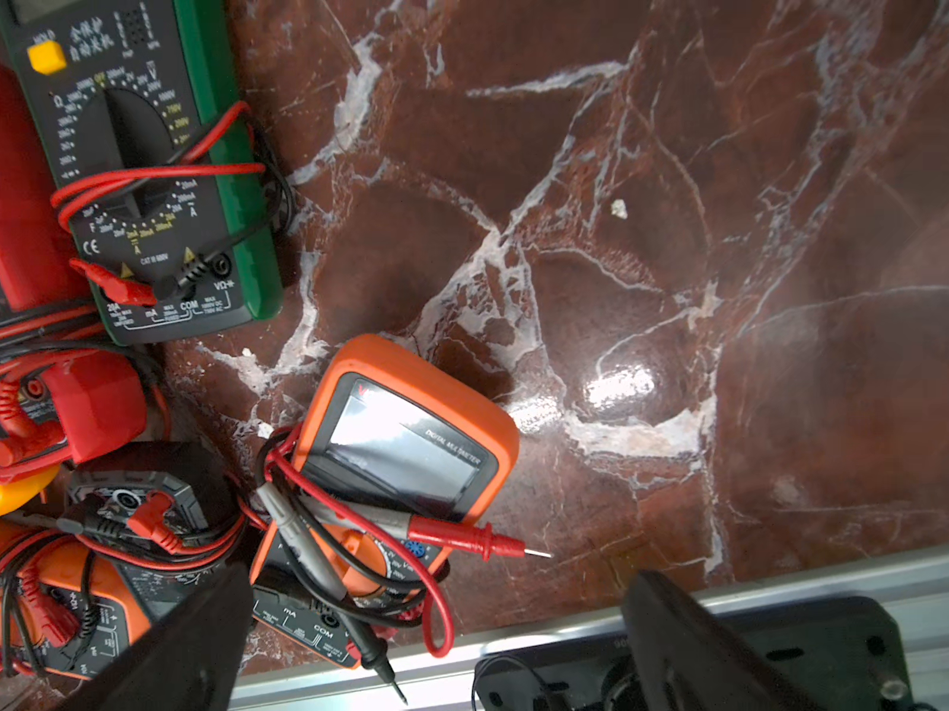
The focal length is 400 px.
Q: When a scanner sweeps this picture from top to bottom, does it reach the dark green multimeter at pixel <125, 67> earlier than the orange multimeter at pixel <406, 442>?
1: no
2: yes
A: 2
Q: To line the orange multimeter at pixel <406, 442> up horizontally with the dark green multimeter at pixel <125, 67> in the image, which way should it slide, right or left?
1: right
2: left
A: 2
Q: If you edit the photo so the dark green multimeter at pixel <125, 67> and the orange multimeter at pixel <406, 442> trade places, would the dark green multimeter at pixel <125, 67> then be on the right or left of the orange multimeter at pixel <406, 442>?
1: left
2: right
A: 2
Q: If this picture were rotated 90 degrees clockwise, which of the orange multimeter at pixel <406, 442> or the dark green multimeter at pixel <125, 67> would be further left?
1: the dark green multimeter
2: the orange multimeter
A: 2
